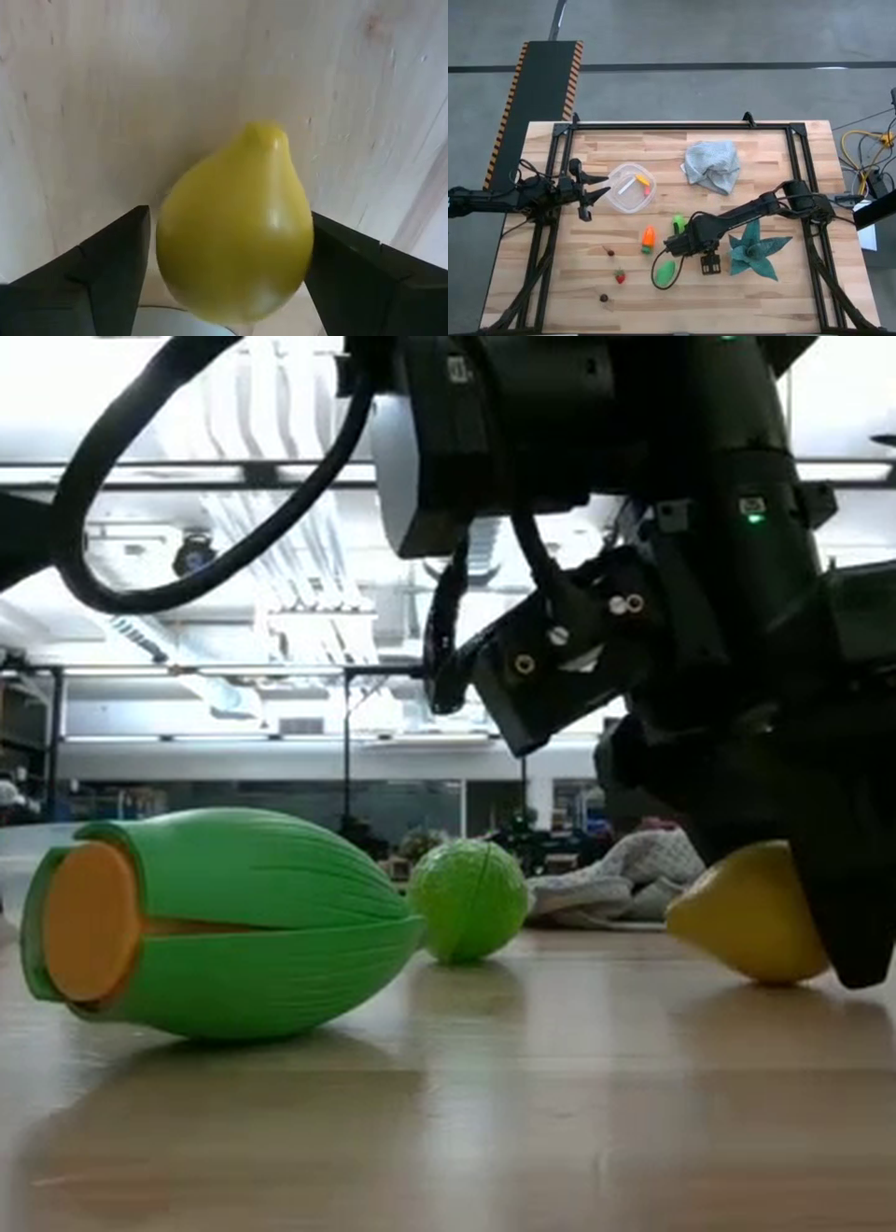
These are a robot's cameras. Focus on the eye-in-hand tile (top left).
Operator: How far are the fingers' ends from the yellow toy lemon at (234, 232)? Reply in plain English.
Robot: Approximately 3.4 cm.
